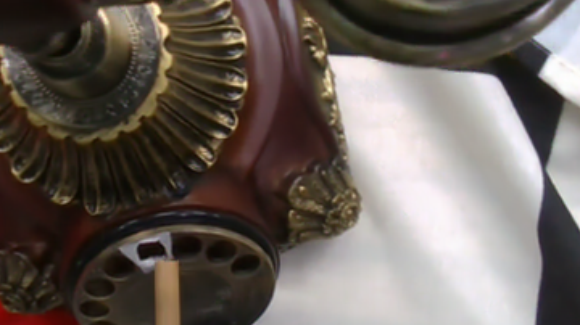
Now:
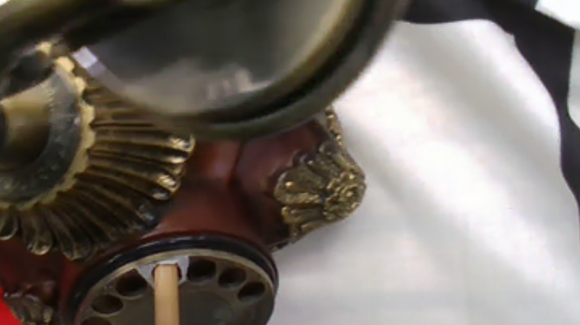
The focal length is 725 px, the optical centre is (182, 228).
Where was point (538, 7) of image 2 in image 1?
[541, 74]
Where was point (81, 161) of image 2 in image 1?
[150, 106]
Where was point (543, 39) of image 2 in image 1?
[532, 105]
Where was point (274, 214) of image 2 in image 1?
[279, 217]
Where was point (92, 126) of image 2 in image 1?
[166, 74]
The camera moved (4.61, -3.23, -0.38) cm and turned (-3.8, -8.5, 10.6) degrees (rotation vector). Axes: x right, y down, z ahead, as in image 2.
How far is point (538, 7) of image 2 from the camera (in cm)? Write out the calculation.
Same point in image 1: (541, 74)
Lens distortion: small
Without the rotation = (541, 74) rotated by (3.8, 8.5, -10.6) degrees = (651, -75)
Parallax in x = 651 - 538 = 113 px
Pixels from centre = 651 - 182 = 469 px
Depth = (focal length × move right - pixels from centre × move ahead) / parallax = (725 × 4.61 - 469 × (-0.38)) / 113 = (3342.25 - (-178.22)) / 113 = 3520.47 / 113 = 31.2 cm
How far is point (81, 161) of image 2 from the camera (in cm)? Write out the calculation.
Same point in image 1: (150, 106)
Lens distortion: small
Without the rotation = (150, 106) rotated by (3.8, 8.5, -10.6) degrees = (231, 54)
Parallax in x = 231 - 81 = 150 px
Pixels from centre = 231 - 182 = 49 px
Depth = (focal length × move right - pixels from centre × move ahead) / parallax = (725 × 4.61 - 49 × (-0.38)) / 150 = (3342.25 - (-18.62)) / 150 = 3360.87 / 150 = 22.4 cm
